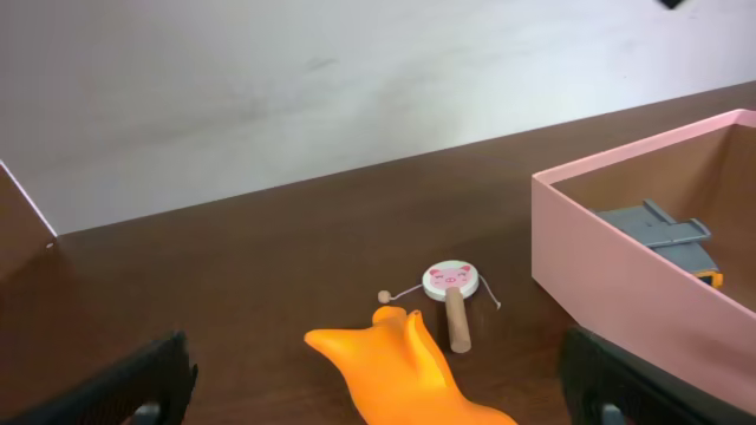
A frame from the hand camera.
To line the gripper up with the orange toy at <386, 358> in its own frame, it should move 0.5 centimetres to the right and 10.3 centimetres down.
